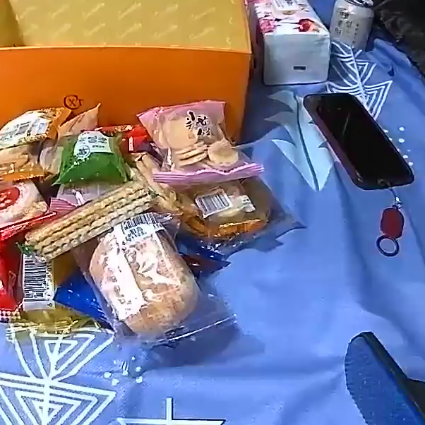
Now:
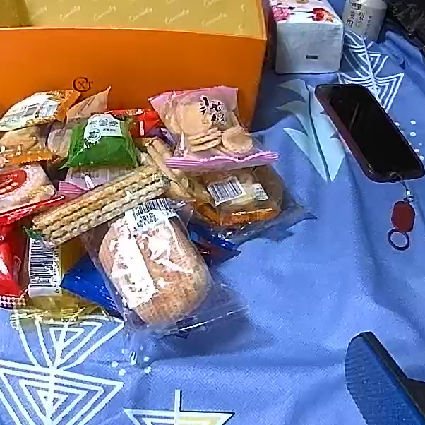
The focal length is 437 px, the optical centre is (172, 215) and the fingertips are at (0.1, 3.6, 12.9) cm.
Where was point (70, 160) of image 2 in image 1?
[61, 177]
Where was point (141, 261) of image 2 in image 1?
[130, 273]
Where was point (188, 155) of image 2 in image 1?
[175, 170]
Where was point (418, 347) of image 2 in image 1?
[407, 351]
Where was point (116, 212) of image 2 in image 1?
[105, 227]
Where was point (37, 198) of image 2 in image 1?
[30, 214]
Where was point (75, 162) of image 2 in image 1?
[65, 178]
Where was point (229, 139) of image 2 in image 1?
[215, 152]
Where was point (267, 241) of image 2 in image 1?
[255, 251]
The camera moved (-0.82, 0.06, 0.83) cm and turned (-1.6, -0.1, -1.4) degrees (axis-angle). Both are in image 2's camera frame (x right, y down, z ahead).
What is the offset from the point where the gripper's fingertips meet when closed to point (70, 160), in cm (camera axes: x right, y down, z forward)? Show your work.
Same point in image 1: (61, 177)
Lens distortion: small
Without the rotation = (61, 177) rotated by (1.6, 0.1, 1.4) degrees = (63, 162)
Disparity in x = 63 - 70 = -7 px, too small to triangulate
Estimated depth ≈ 34.2 cm
Right of the camera ≈ -8.2 cm
Down from the camera ≈ -4.4 cm
Offset = (right, down, depth) - fingertips = (-8.2, -4.4, 34.2) - (0.1, 3.6, 12.9) = (-8.3, -8.0, 21.3) cm
Between the fingers? no
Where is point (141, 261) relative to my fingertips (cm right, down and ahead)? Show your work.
Same point in image 1: (130, 273)
Lens distortion: too large to triangulate
Estimated depth ≈ 26.6 cm
Right of the camera = (x - centre x) × depth / focal length = (141 - 172) × 26.6 / 437 = -1.9 cm
Down from the camera = (y - centre y) × depth / focal length = (261 - 215) × 26.6 / 437 = 2.8 cm
Offset = (right, down, depth) - fingertips = (-1.9, 2.8, 26.6) - (0.1, 3.6, 12.9) = (-2.0, -0.8, 13.7) cm
Between the fingers? no
